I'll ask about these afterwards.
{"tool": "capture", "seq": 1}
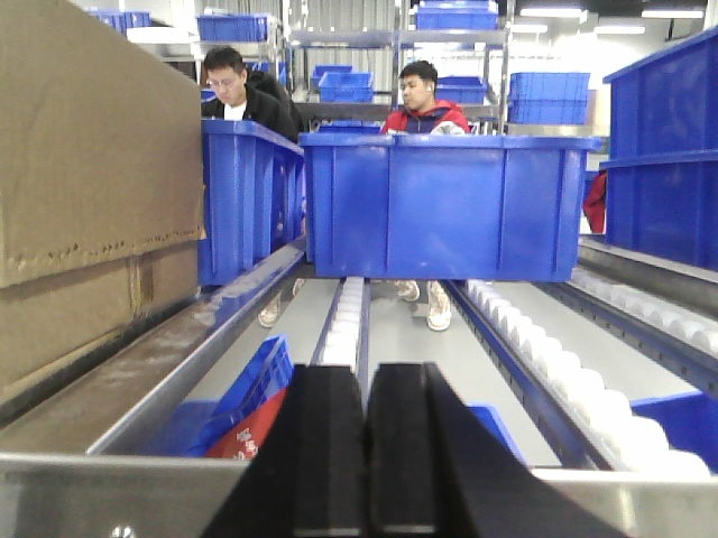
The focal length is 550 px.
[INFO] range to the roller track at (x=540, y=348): 40 centimeters
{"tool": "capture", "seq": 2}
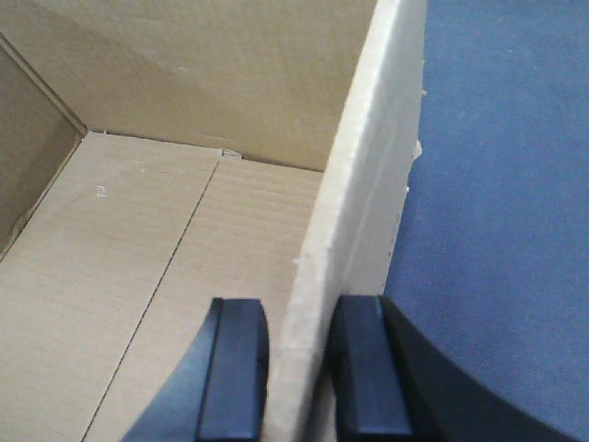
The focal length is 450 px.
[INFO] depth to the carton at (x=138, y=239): 35 centimeters
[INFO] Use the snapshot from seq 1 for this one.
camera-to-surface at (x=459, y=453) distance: 8 centimeters
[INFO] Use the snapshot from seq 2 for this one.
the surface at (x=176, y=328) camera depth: 30 centimeters
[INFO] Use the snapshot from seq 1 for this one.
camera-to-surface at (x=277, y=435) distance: 9 centimeters
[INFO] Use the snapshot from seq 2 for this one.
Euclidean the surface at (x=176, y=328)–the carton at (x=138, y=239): 8 centimeters
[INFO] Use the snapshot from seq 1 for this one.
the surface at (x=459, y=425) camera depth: 9 centimeters
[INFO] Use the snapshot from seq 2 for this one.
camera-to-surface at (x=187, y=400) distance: 7 centimeters
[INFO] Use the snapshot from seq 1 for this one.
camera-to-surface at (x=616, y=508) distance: 19 centimeters
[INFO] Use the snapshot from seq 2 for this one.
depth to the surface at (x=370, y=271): 18 centimeters
